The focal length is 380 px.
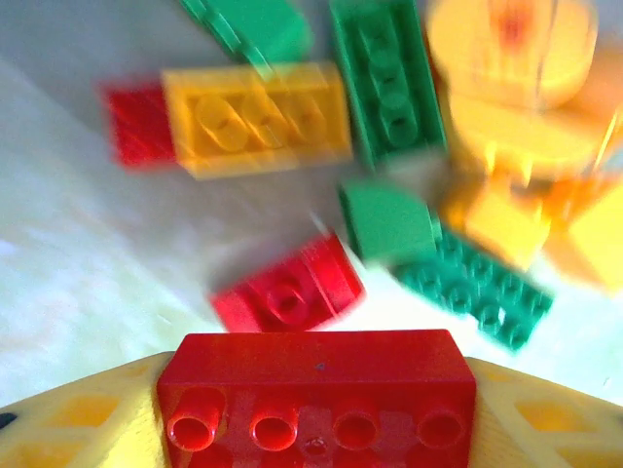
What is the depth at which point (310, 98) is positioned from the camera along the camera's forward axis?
147 mm

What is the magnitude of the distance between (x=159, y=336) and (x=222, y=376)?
0.382 ft

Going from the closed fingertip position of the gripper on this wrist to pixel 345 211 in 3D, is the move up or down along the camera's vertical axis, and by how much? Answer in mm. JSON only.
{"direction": "up", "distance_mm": 39}

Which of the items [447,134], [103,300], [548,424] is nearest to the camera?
[548,424]

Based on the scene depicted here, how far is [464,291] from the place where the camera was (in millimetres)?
159

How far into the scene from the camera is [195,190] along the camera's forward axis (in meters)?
0.17

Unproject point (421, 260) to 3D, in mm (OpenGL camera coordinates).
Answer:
(45, -11, -158)

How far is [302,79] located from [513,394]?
0.12 meters

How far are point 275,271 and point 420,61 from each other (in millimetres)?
98

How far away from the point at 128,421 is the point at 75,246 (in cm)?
12.7

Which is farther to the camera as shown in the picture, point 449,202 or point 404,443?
point 449,202

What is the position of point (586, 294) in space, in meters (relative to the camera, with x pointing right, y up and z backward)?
(0.135, -0.030, -0.187)

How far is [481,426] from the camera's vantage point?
72 millimetres

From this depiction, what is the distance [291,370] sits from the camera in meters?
0.07

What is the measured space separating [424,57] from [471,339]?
0.13 meters

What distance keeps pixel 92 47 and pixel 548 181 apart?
0.20 m

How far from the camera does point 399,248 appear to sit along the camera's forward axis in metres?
0.14

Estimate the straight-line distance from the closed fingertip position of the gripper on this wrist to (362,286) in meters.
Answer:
0.08

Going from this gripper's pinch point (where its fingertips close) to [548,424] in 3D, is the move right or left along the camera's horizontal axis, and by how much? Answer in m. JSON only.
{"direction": "right", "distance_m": 0.038}

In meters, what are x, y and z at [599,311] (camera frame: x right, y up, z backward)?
(0.143, -0.039, -0.188)

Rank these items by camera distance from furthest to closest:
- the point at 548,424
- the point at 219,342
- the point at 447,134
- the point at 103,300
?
the point at 103,300
the point at 447,134
the point at 219,342
the point at 548,424

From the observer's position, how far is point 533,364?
0.623ft

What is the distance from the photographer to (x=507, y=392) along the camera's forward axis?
0.07 metres

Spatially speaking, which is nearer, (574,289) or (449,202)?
(449,202)

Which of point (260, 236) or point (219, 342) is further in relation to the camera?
point (260, 236)

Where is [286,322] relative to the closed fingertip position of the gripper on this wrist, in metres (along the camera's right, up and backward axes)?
(-0.011, -0.007, -0.062)

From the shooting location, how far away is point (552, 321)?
18.7 cm
